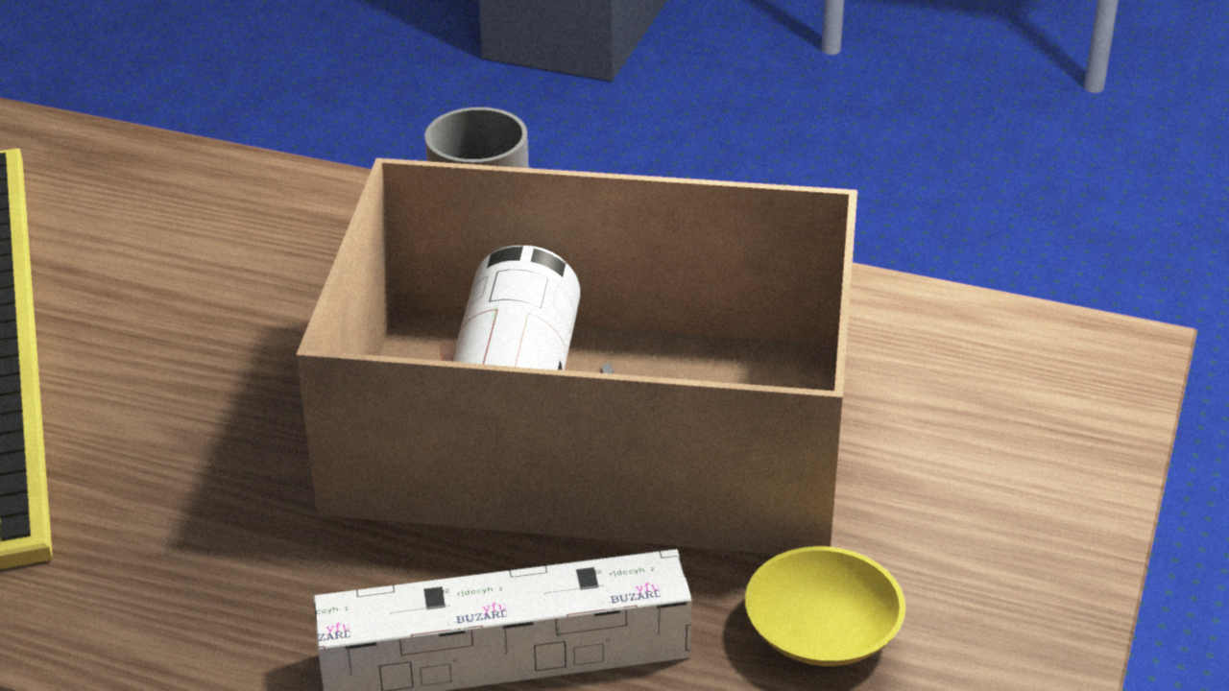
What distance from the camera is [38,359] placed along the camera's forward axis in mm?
1322

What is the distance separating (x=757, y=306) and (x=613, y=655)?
30.0 centimetres

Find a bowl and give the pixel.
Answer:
[825, 605]

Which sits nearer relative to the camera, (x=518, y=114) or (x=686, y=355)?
(x=686, y=355)

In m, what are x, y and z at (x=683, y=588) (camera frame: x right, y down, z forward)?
(0.036, 0.129, 1.091)

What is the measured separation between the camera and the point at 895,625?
1.10 meters

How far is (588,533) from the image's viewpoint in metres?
1.19

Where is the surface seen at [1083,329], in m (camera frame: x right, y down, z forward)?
(0.306, -0.010, 1.339)

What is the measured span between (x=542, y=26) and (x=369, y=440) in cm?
182.1

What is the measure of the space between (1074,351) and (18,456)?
0.66 metres

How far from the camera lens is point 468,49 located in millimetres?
3008

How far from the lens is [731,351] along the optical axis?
1.32m

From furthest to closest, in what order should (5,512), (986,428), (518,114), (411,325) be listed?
1. (518,114)
2. (411,325)
3. (986,428)
4. (5,512)

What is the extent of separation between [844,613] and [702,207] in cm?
28.1

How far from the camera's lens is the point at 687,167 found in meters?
2.76

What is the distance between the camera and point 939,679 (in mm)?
1099

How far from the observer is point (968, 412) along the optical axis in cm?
127.4

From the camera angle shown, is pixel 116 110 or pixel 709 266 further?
pixel 116 110
